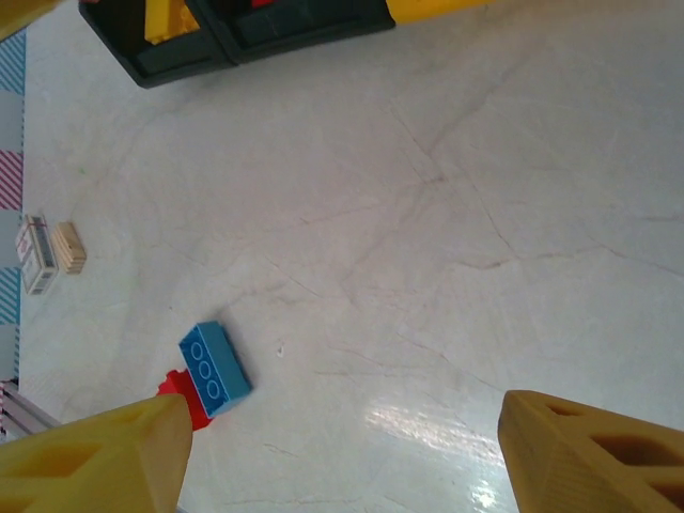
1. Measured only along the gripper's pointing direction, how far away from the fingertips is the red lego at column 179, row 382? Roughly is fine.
I'd say 18 cm.
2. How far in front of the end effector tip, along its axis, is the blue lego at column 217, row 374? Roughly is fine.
About 16 cm along the axis.
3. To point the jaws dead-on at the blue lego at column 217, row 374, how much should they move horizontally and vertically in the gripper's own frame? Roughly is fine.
Go 9 cm to the left and 13 cm down.
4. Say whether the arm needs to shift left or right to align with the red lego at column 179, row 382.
I'm going with left.
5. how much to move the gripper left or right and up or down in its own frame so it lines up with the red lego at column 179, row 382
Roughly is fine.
The in-plane displacement from the gripper axis to the red lego at column 179, row 382 amounts to 12 cm to the left and 16 cm down.
